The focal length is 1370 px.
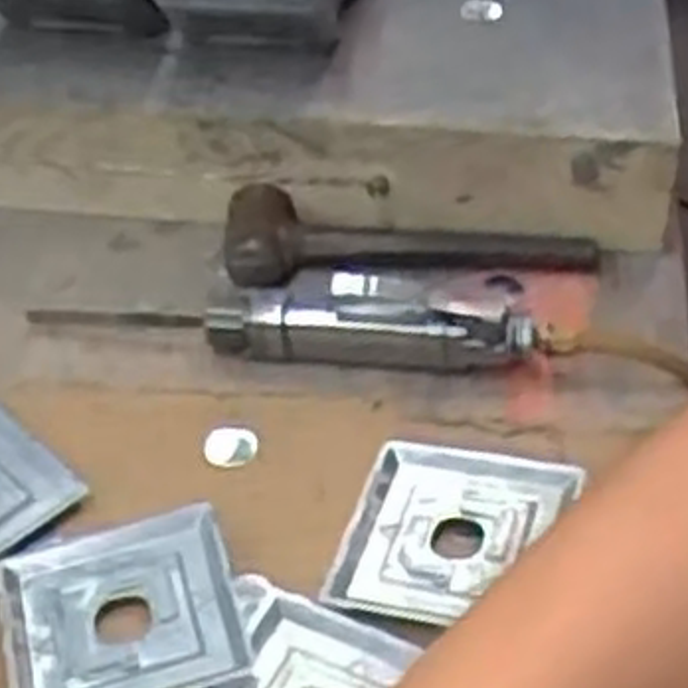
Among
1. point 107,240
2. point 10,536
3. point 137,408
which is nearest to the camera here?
point 10,536

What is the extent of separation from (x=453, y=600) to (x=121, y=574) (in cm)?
13.3

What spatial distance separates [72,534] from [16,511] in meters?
0.029

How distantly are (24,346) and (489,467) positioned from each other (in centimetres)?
23.4

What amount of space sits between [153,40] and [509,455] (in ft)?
0.980

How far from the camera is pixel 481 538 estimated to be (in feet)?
1.832

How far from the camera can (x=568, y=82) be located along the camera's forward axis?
27.11 inches

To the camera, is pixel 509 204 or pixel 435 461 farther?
pixel 509 204

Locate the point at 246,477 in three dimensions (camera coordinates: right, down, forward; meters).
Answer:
(-0.042, 0.057, 0.599)

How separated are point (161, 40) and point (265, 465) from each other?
0.809ft

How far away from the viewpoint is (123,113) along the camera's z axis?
0.678 meters

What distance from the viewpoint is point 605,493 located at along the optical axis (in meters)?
0.377

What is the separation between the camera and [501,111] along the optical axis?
670 millimetres

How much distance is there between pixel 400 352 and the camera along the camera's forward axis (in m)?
0.638

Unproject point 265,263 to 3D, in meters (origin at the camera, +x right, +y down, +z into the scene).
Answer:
(-0.038, -0.040, 0.676)

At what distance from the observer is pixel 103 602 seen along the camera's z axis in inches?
21.52

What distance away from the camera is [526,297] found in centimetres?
68.2

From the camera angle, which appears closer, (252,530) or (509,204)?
(252,530)

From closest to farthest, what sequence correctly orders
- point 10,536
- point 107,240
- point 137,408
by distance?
1. point 10,536
2. point 137,408
3. point 107,240

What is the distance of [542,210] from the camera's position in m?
0.679

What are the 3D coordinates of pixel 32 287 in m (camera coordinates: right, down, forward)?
(-0.154, -0.028, 0.684)

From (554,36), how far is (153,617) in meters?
0.378

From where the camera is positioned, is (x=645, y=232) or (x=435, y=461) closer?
(x=435, y=461)
